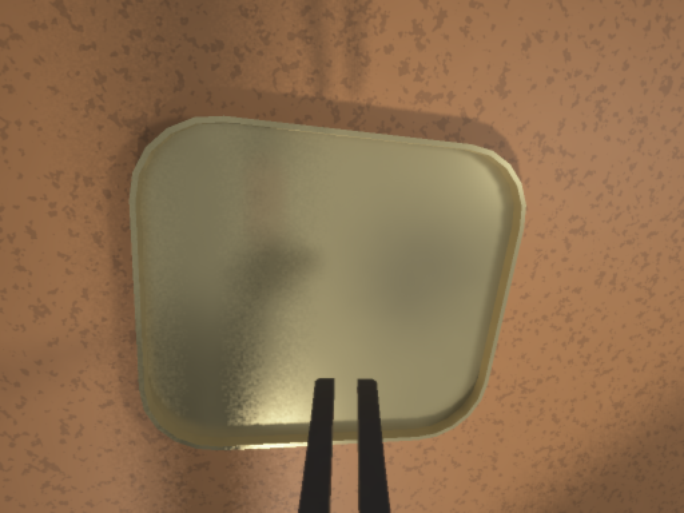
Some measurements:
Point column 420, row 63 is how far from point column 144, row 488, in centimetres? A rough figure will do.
Approximately 28 centimetres
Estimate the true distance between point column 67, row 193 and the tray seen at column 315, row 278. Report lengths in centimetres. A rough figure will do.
Approximately 12 centimetres
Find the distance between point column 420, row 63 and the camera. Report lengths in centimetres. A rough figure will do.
Approximately 18 centimetres
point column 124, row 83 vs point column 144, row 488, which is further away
Point column 144, row 488
